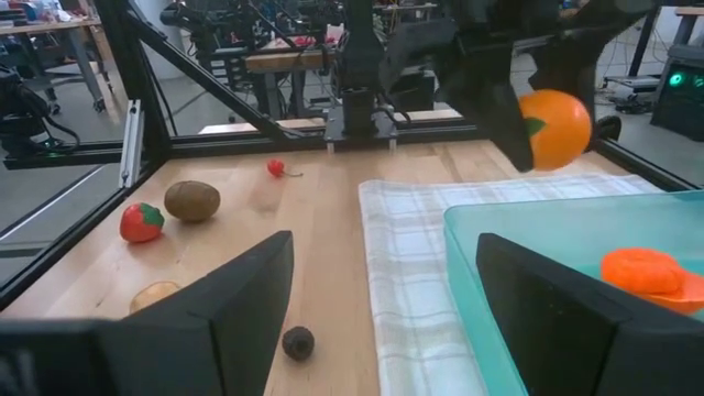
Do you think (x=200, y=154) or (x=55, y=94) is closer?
(x=200, y=154)

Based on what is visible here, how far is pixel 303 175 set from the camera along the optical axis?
54.2 cm

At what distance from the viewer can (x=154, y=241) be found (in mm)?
409

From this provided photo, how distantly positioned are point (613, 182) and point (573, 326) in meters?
0.49

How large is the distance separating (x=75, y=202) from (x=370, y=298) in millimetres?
2643

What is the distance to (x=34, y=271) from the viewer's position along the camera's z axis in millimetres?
371

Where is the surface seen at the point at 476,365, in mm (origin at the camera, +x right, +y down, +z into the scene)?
(89, 120, 248)

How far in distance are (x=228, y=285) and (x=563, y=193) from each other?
0.47 metres

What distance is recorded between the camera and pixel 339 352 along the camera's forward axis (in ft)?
0.88

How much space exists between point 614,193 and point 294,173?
1.397ft

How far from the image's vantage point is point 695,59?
2.59 m

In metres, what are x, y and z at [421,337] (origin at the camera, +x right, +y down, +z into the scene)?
(0.054, 0.108, 0.270)

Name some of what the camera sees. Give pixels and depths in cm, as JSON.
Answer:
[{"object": "orange", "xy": [556, 125], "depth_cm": 21.4}]

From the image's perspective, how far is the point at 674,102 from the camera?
2.74 meters

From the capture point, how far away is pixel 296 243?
0.39 metres

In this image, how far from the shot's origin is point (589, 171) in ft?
1.62

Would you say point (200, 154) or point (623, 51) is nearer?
point (200, 154)
